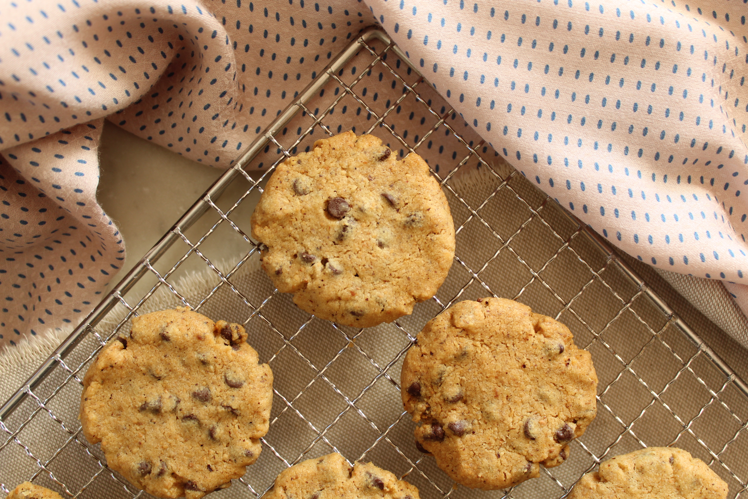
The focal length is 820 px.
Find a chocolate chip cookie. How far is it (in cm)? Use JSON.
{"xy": [354, 230], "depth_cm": 27.6}
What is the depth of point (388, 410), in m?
0.303
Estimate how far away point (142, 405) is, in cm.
27.6
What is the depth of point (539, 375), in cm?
28.1
